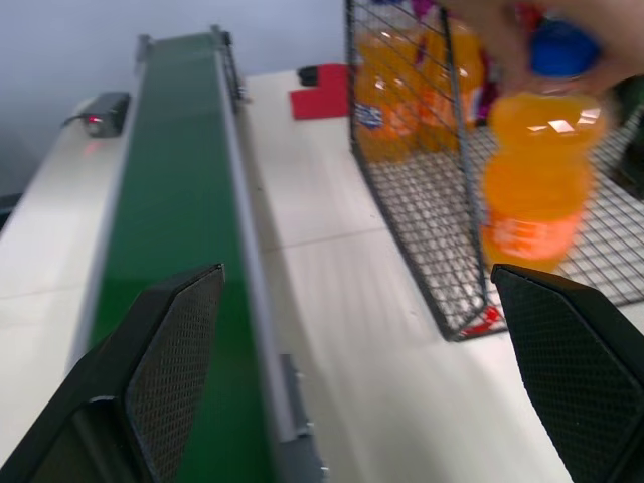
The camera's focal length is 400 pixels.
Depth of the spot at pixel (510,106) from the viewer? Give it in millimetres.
~224 millimetres
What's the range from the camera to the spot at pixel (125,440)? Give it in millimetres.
~58 millimetres
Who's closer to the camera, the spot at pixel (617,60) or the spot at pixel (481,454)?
The spot at pixel (617,60)
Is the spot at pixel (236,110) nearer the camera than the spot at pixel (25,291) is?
No
